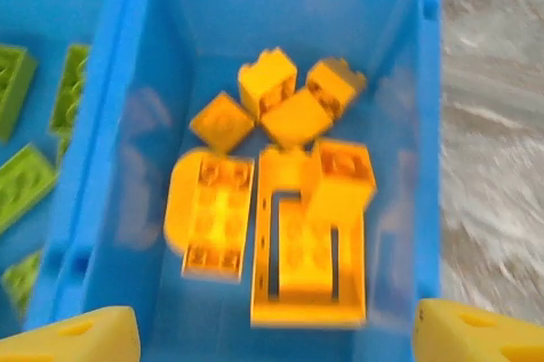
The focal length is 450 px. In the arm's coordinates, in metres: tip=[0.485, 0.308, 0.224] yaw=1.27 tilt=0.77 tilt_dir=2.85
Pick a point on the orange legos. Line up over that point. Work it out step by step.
Orange legos: pixel (285, 212)
Where the gripper would land: (275, 314)
Gap right in the picture ≈ 0.007 m
Gap up in the picture ≈ 0.059 m
Picture right, in the arm's axes = (cos(yaw), sin(yaw)) = (cos(1.27), sin(1.27)) = (0.296, 0.955)
Picture up, in the arm's axes = (-sin(yaw), cos(yaw)) = (-0.955, 0.296)
Move = gap right · picture right + gap up · picture up = 0.007 · (0.296, 0.955) + 0.059 · (-0.955, 0.296) = (-0.054, 0.024) m
Target = tip + move = (0.485, 0.308) + (-0.054, 0.024) = (0.431, 0.332) m
Distance to move = √((-0.054)² + 0.024²) = 0.059 m
Already lined up (within 0.02 m)? 0.059 ≥ 0.02, so no
